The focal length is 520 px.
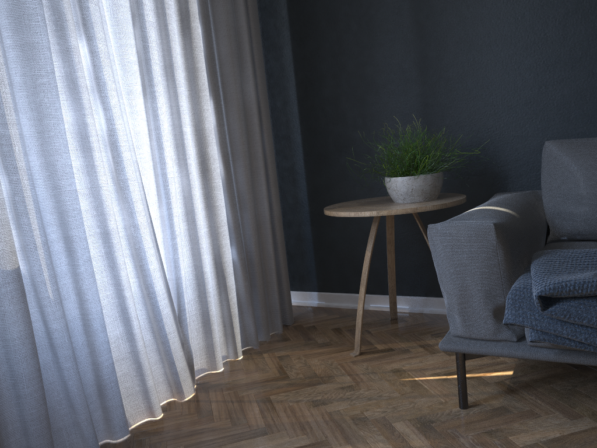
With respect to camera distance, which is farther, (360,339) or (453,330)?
(360,339)

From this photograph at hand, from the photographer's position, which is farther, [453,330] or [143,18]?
[143,18]

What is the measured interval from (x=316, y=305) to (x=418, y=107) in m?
1.20

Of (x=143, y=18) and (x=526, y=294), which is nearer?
(x=526, y=294)

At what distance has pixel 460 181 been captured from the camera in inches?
94.9

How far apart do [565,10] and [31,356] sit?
2289mm

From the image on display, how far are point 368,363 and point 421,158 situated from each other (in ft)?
2.77

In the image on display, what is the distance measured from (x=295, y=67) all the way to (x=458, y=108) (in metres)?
0.89

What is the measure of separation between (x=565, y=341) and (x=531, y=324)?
0.30 feet

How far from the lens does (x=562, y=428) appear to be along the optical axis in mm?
1462

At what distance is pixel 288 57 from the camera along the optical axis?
2.75m

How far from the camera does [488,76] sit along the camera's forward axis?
89.4 inches

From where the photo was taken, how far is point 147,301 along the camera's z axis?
1.80 meters

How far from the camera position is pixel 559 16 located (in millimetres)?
2098

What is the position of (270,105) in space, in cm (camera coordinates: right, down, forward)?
(-15, -70, 286)

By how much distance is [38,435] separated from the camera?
1.45m

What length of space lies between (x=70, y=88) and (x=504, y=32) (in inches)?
68.8

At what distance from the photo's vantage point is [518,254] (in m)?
1.62

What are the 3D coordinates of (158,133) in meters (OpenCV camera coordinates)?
(-0.51, -0.36, 1.88)

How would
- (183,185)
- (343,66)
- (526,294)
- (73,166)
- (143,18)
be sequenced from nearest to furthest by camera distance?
(526,294), (73,166), (143,18), (183,185), (343,66)

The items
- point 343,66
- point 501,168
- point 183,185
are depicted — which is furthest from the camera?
point 343,66

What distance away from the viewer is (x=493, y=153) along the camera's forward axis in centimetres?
232

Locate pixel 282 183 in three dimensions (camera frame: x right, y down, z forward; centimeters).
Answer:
(-9, -27, 291)
